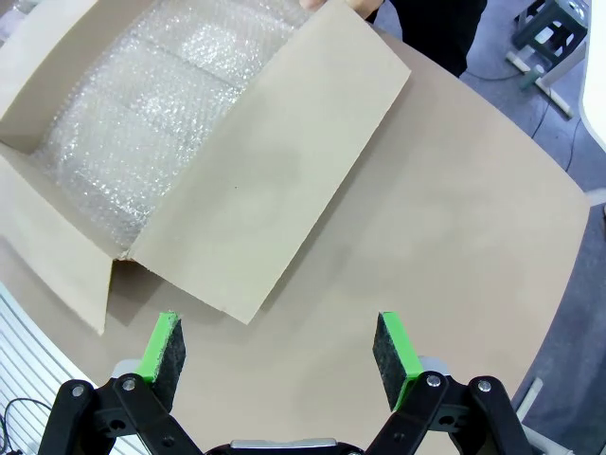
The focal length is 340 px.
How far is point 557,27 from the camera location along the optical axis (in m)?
1.339

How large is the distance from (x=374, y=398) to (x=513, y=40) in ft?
6.566

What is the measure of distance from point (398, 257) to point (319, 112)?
17.9 cm

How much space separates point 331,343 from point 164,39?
0.443 m

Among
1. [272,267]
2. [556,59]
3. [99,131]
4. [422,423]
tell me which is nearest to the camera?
[422,423]

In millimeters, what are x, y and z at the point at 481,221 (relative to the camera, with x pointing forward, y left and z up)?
(384, -220, 16)

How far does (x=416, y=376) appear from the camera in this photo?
0.099m

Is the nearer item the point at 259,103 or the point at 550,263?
the point at 259,103

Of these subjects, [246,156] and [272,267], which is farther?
[272,267]

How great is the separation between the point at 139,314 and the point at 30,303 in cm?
17.5

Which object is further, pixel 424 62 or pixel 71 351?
pixel 424 62

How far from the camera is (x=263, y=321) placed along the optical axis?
1.171ft

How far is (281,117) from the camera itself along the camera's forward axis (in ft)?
0.999

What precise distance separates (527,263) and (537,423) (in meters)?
1.438

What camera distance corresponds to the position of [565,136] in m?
1.385

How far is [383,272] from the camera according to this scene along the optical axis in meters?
0.370

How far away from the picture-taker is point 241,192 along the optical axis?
0.302 meters

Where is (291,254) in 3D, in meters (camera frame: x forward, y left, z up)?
(0.346, 0.012, -0.021)

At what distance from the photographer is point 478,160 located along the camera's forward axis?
0.395 m

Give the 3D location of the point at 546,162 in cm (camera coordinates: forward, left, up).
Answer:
(40.3, -35.5, 10.4)

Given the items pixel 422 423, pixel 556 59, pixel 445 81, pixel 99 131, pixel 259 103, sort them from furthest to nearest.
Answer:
pixel 556 59
pixel 445 81
pixel 99 131
pixel 259 103
pixel 422 423

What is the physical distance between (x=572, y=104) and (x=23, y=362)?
2395mm

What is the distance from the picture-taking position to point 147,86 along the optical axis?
0.378 m
